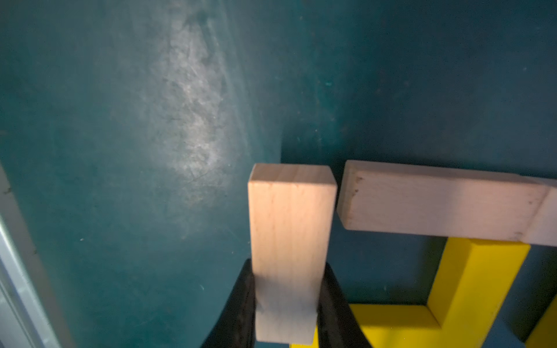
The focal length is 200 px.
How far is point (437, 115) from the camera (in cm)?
9.2
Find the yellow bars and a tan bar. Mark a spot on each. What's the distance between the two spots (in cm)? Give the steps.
Yellow bars: at (476, 277), depth ≈ 10.6 cm
Tan bar: at (437, 202), depth ≈ 9.0 cm
Difference in the image plane ≈ 5.4 cm
Depth difference = 10.6 − 9.0 = 1.6 cm
Total distance = √(difference in the image plane² + depth difference²) = √(5.4² + 1.6²) = 5.6 cm
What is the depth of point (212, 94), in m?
0.09
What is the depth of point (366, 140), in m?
0.10
